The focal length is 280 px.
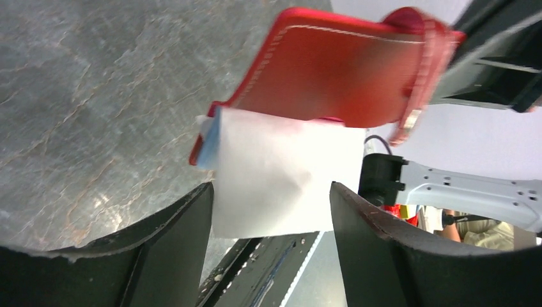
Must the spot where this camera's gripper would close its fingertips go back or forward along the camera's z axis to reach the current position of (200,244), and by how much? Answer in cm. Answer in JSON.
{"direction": "back", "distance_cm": 3.0}

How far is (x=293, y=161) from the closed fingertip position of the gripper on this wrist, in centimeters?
1.9

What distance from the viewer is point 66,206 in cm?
21.7

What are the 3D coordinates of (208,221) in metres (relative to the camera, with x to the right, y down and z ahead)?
(-0.033, 0.032, 0.134)

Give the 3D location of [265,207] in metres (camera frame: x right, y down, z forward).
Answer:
(-0.005, 0.028, 0.148)

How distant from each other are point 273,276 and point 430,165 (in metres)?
0.554

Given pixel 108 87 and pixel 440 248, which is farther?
pixel 108 87

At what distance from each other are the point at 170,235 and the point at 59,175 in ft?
0.609

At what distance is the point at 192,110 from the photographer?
314 mm

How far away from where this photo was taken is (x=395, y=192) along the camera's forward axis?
0.437m

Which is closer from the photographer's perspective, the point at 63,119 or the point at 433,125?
the point at 63,119

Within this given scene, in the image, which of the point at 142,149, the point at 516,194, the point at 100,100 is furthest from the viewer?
the point at 516,194

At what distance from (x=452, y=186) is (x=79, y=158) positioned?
472 mm

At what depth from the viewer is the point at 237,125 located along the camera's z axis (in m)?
0.136

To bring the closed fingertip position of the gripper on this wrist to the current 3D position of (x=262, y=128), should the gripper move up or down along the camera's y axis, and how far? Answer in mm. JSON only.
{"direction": "up", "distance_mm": 31}

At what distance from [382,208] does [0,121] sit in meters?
0.503

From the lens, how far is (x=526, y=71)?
15.5 centimetres

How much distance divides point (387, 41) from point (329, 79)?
0.024 meters

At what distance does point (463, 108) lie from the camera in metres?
0.635

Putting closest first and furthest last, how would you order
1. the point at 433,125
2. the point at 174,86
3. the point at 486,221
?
the point at 174,86 < the point at 433,125 < the point at 486,221

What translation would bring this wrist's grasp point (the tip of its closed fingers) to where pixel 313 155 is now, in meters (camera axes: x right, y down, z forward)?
(0.023, -0.018, 0.004)

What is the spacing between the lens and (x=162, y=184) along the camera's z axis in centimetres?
28.2

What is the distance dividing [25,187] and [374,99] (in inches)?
9.52

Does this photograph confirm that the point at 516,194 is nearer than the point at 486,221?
Yes

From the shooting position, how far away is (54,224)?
210 mm

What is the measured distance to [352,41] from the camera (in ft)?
0.296

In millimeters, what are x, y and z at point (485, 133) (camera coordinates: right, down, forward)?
(486, -48, 636)
